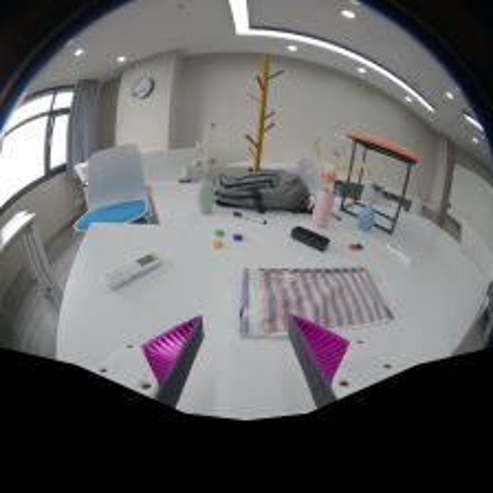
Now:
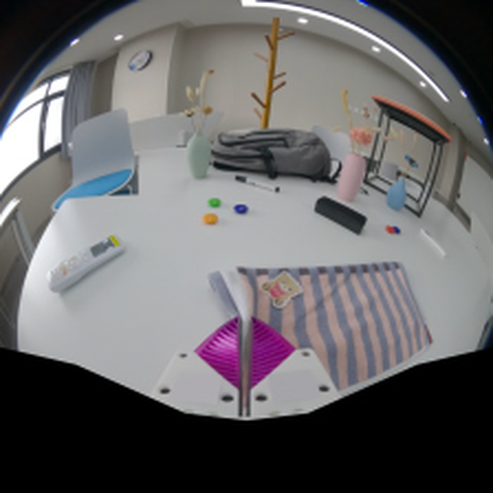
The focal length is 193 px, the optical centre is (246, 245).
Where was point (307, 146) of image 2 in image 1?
[288, 185]
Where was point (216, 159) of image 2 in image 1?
[218, 198]
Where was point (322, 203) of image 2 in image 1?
[297, 231]
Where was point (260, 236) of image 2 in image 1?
[251, 255]
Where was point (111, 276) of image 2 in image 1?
[155, 278]
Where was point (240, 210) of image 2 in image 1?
[238, 238]
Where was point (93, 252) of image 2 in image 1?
[140, 262]
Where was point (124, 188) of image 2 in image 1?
[142, 217]
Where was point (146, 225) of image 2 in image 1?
[173, 247]
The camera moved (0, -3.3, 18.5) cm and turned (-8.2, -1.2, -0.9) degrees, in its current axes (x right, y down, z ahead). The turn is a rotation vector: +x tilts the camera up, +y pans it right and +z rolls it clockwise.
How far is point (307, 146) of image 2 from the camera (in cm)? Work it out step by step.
Match in image 1: (288, 185)
Lens distortion: too large to triangulate
Estimated depth ~ 58.5 cm
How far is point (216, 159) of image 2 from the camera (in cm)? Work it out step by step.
Match in image 1: (218, 198)
Lens distortion: too large to triangulate
Estimated depth ~ 60.8 cm
